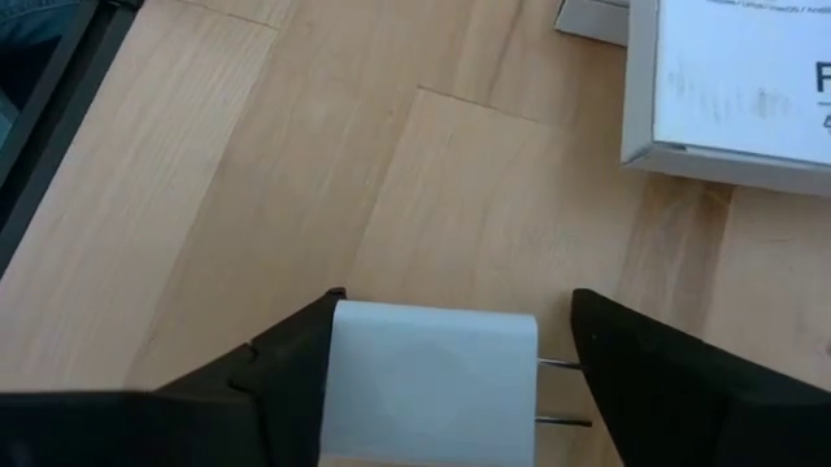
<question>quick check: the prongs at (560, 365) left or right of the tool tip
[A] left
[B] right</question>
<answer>[B] right</answer>
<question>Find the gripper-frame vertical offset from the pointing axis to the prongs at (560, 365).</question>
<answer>0.01 metres down</answer>
